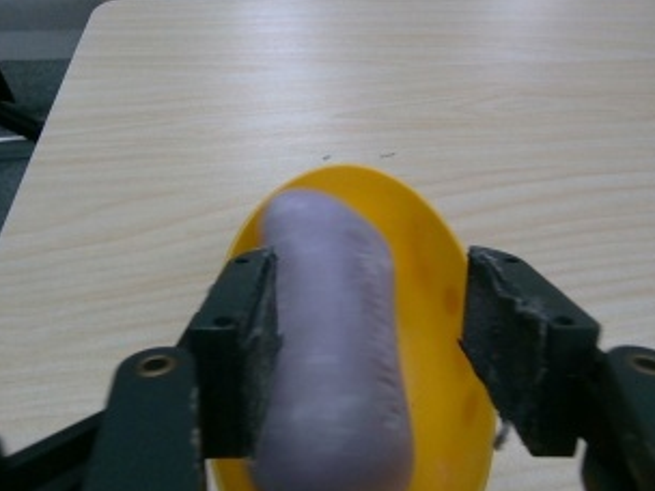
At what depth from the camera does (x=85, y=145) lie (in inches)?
9.90

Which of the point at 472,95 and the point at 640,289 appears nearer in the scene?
the point at 640,289

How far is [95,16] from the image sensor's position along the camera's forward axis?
343 millimetres

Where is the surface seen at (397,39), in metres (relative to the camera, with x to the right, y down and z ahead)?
(0.050, -0.146, 0.331)

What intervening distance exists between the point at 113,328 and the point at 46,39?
1.333 m

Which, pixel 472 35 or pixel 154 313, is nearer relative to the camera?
pixel 154 313

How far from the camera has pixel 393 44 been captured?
0.328 m

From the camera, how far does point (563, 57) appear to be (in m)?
0.326

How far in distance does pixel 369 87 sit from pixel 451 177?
0.089 meters

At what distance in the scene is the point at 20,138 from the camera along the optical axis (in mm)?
981

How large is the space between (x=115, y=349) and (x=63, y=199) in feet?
0.300

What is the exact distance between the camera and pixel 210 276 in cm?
20.1

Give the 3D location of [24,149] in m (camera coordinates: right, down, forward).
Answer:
(-0.638, -0.202, 0.991)

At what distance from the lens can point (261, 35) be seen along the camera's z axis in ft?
1.080

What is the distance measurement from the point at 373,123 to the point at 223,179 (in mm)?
94

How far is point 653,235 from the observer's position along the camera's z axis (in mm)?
223

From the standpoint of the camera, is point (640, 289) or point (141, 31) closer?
point (640, 289)
